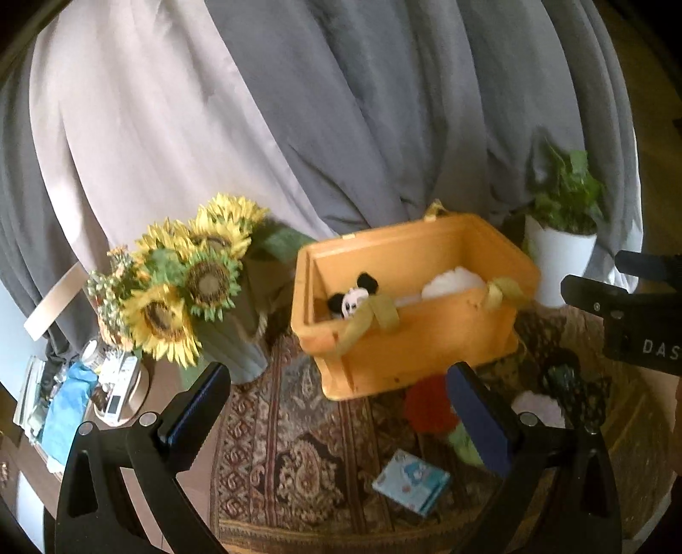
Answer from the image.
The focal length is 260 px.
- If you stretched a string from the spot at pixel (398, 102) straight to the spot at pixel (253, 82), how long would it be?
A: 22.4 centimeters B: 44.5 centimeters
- A
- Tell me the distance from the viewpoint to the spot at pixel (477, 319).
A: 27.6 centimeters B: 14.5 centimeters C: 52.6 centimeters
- A
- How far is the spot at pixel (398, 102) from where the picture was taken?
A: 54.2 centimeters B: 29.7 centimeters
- B
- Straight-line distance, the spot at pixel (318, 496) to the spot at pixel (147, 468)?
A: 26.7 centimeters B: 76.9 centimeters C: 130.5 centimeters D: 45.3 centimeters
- A
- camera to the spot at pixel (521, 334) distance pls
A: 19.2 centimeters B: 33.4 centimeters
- B
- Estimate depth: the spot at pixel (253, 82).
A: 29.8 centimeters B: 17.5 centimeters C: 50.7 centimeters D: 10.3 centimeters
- A
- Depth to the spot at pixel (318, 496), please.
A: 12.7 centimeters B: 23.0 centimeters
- B
